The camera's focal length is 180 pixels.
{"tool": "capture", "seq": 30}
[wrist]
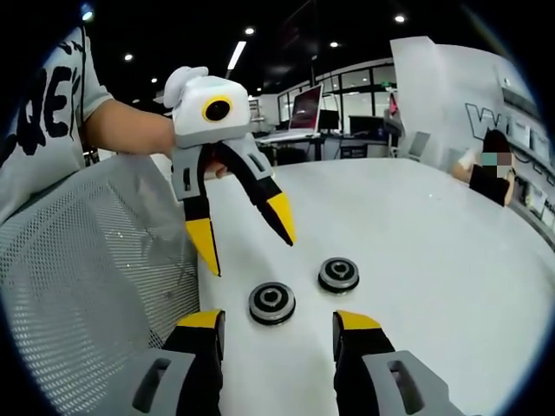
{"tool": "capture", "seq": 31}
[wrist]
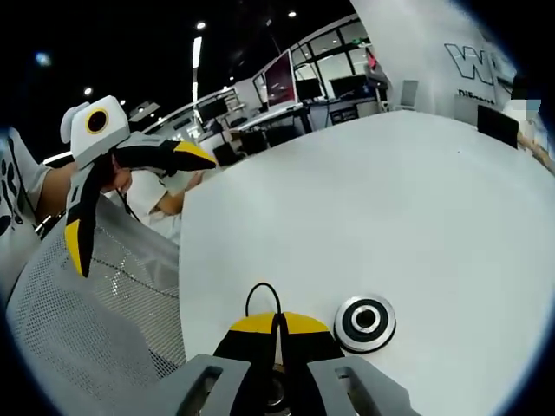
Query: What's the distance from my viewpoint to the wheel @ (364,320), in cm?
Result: 9.7cm.
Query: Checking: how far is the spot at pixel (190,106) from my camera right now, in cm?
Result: 342.8cm.
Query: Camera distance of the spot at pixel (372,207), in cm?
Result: 20.9cm.
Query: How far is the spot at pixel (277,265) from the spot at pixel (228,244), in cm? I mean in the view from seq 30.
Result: 8.7cm.
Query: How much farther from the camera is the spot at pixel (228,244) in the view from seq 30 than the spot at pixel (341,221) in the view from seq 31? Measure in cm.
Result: 5.6cm.
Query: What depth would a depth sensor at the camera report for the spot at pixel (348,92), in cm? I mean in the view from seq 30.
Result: 302.2cm.
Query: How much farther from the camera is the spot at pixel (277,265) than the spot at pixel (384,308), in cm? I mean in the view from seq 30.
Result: 7.1cm.
